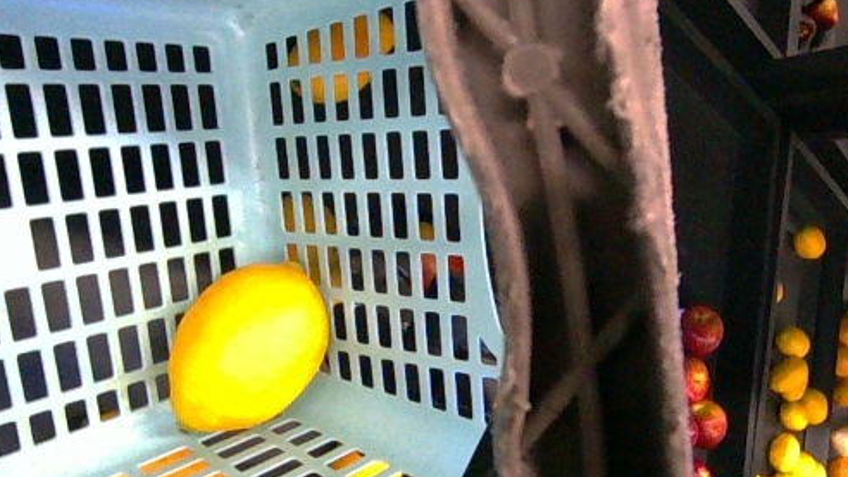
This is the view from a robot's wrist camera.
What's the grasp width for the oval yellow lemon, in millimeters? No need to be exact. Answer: About 70 mm.
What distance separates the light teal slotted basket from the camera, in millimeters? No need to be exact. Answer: About 290 mm.
